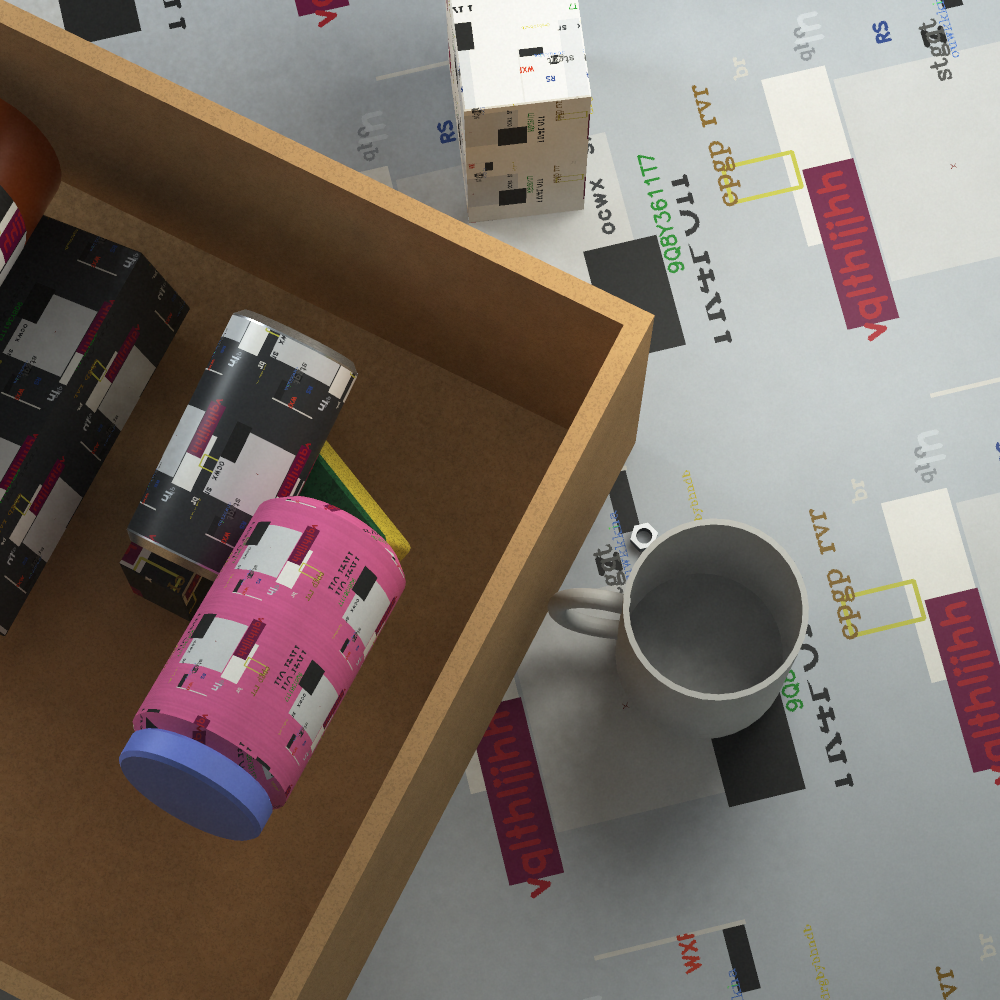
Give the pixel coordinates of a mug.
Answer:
(700, 626)

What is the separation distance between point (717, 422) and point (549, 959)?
0.296 metres

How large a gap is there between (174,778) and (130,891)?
229 millimetres

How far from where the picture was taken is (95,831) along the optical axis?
4.886 ft

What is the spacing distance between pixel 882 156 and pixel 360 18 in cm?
29.5

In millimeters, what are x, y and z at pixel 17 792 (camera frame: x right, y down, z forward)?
(-247, 150, 1494)

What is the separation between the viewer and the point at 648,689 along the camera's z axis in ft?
4.712

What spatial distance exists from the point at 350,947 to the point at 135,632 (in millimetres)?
236

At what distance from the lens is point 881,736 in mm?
1502

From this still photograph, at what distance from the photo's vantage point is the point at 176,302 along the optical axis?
1492mm

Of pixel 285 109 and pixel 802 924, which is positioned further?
pixel 285 109

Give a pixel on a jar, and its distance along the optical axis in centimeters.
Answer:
(263, 667), 127.7 centimeters

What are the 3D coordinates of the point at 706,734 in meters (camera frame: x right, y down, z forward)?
(0.105, 0.120, 1.488)

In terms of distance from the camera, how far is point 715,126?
1585mm

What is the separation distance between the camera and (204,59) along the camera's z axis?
62.83 inches

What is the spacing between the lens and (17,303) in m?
1.459

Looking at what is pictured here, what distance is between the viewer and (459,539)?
152.6 cm

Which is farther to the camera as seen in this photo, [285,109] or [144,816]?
[285,109]
